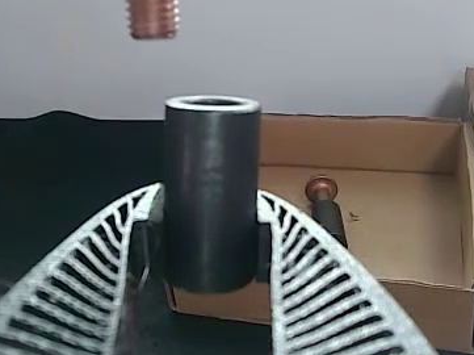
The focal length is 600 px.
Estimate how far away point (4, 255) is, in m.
0.41
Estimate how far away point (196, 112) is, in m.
0.11
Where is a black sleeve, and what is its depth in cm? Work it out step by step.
Pixel: (210, 157)
Edges: (212, 96), (212, 292)
Size in pixels = 292 - 96 = 196 px
True size ≈ 3.9 cm
Depth = focal length × true size / size in pixels = 600 × 3.9 / 196 = 11.9 cm
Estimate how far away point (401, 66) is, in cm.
46.8
